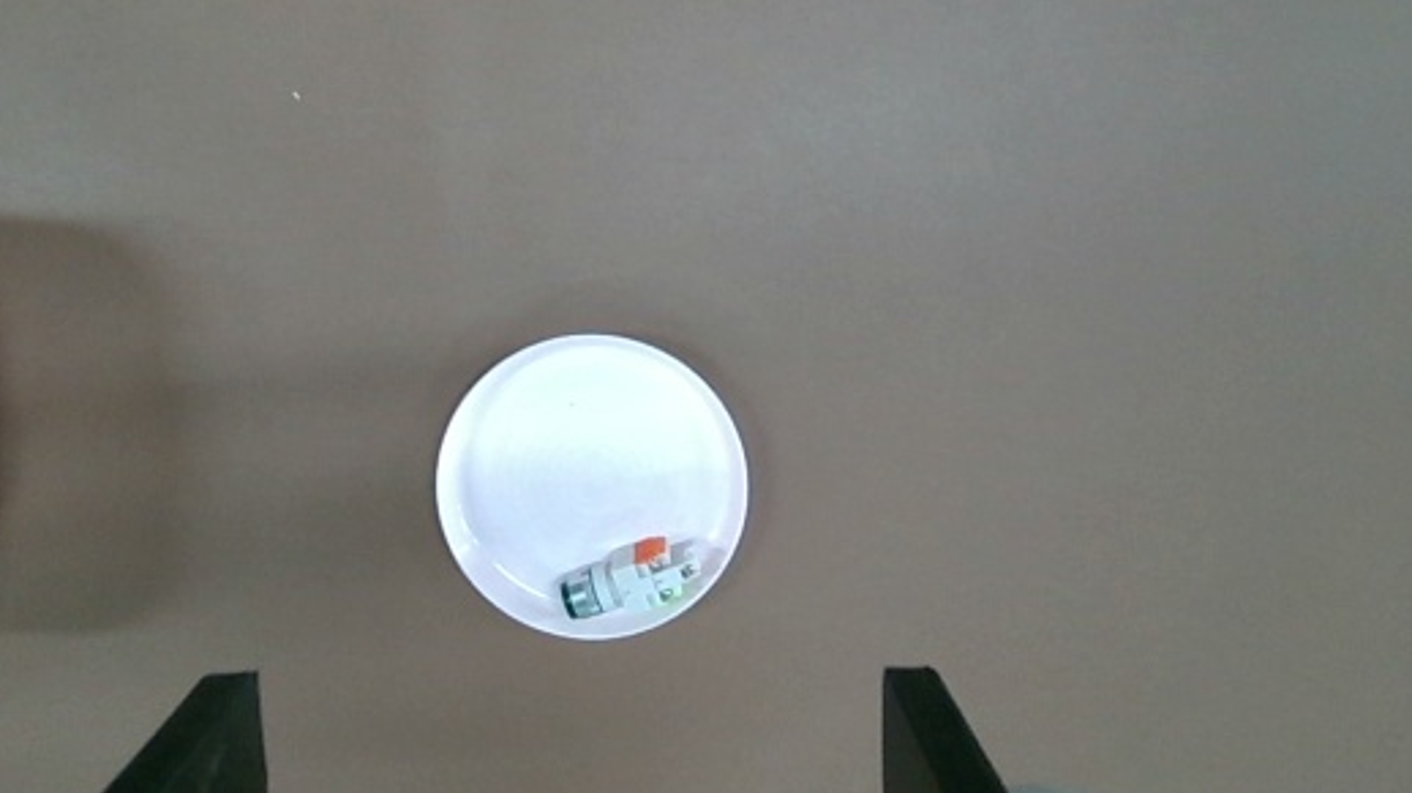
Operator: Set the gripper width for the pink plate at pixel 581,456: how wide is it? (in millimetres) Roughly is fine. Number only.
Robot: 184
Operator: How long would a straight line from the silver-green button at pixel 639,584 to the pink plate at pixel 581,456 be? (in millimetres) Roughly is fine. Number only.
Robot: 82
Operator: How far back from the lens is the silver-green button at pixel 639,584? (in millimetres) Roughly is fine. Number only.
Robot: 613
